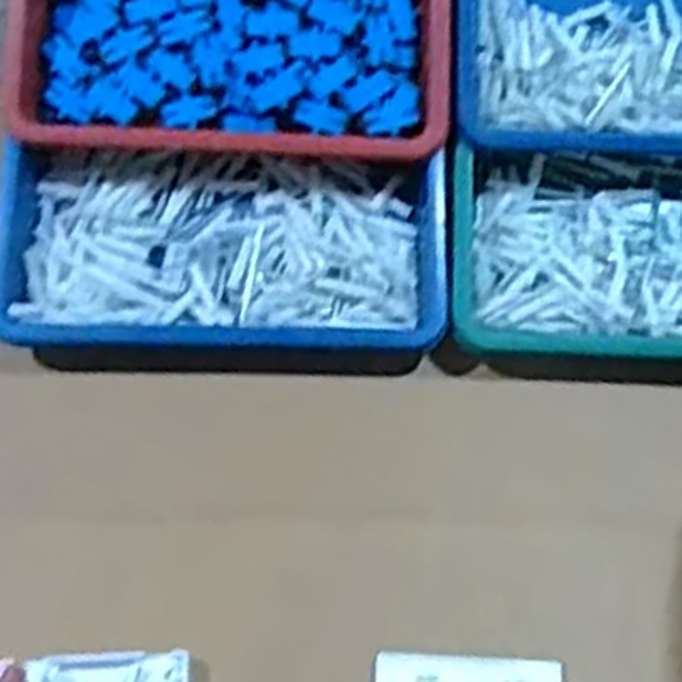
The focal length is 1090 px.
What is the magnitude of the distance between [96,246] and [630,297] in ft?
0.953

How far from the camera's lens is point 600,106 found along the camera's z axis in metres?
0.587

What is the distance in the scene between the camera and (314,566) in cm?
59.5

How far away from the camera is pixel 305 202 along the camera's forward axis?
60.6 cm

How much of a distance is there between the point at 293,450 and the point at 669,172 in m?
0.261

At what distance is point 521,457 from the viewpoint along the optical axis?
1.927 ft

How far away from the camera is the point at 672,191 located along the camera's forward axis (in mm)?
608

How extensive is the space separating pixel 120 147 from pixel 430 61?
17.5 centimetres

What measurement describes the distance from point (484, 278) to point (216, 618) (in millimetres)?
227

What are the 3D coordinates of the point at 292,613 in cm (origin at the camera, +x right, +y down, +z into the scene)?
(-2.5, 14.1, 59.1)

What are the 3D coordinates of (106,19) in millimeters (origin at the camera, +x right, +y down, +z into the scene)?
(-129, -177, 589)

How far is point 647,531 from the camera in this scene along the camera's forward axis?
0.568 metres

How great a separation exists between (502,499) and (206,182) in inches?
9.30

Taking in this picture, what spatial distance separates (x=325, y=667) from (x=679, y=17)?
39.9 cm

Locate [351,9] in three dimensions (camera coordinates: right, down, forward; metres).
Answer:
(0.005, -0.184, 0.590)

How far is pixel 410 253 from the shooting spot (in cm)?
59.6

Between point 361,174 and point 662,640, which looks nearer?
point 662,640

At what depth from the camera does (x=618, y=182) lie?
0.608 m

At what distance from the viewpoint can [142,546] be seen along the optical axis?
23.41 inches
